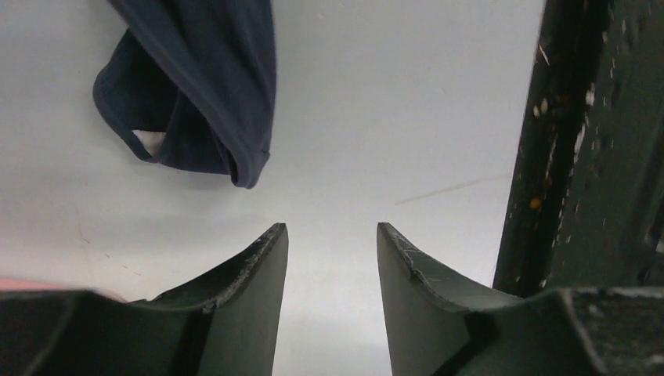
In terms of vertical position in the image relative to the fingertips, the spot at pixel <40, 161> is further up.
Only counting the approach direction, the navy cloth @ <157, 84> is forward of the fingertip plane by 4 in.
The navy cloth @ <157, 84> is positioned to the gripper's left.
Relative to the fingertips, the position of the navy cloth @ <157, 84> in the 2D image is higher.
